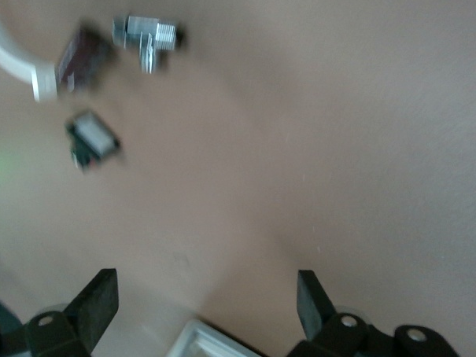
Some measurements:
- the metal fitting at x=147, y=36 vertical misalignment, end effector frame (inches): up by 7
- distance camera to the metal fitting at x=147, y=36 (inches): 10
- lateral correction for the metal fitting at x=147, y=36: left
